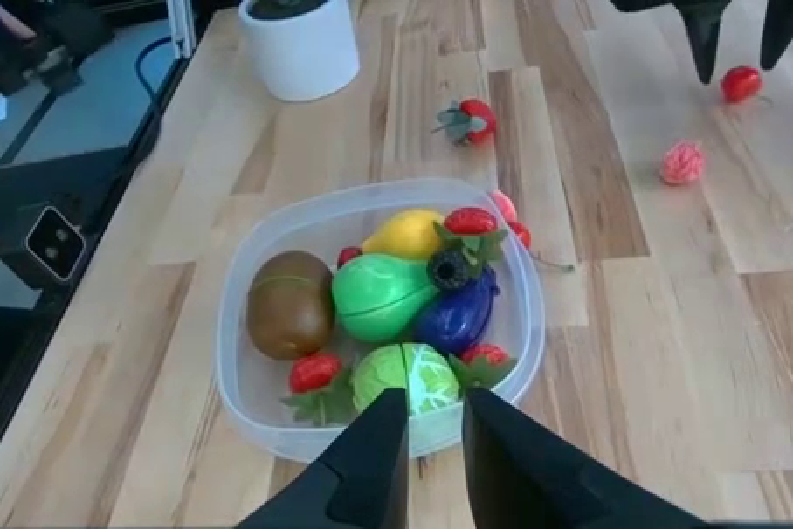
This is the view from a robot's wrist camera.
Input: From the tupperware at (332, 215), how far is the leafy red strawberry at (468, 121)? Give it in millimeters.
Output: roughly 127 millimetres
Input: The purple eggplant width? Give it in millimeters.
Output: I'd estimate 29 millimetres.
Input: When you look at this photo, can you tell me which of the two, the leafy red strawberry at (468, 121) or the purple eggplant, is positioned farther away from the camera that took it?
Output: It would be the leafy red strawberry.
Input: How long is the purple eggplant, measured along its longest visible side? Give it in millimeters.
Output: Probably 45 millimetres.
